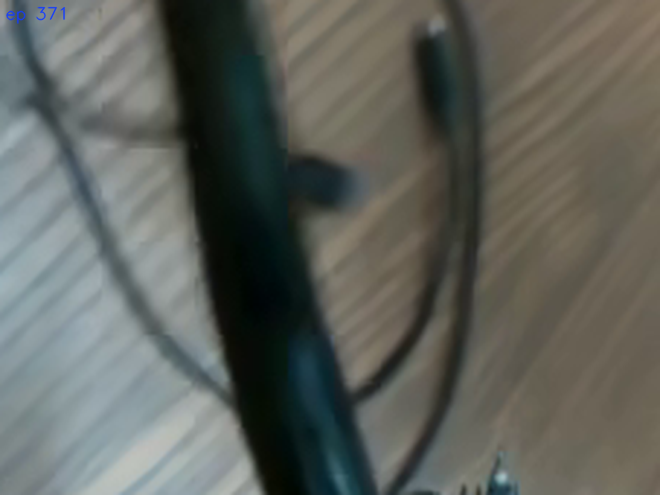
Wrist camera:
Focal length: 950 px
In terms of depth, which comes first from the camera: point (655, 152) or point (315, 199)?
point (315, 199)
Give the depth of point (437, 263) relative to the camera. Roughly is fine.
33 centimeters
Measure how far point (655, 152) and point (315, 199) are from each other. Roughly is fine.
16 centimeters
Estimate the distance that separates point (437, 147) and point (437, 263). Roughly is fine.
4 centimeters
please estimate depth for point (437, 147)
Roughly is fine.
34 centimeters
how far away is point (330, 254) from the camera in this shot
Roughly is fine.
31 centimeters
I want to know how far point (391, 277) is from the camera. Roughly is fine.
32 centimeters
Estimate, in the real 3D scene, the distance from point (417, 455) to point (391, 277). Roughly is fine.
6 centimeters
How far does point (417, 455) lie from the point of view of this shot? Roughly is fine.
32 centimeters
